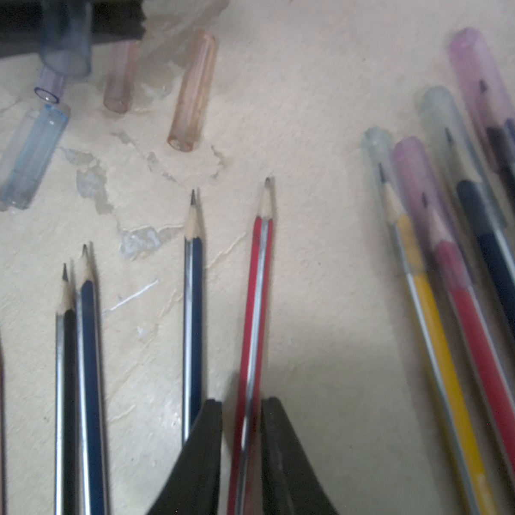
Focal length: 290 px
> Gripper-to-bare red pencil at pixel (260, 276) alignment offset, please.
0.6 centimetres right, then 3.4 centimetres up
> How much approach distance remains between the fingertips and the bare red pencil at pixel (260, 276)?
~2.9 centimetres
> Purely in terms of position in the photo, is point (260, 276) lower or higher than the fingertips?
higher
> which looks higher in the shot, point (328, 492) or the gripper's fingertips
the gripper's fingertips
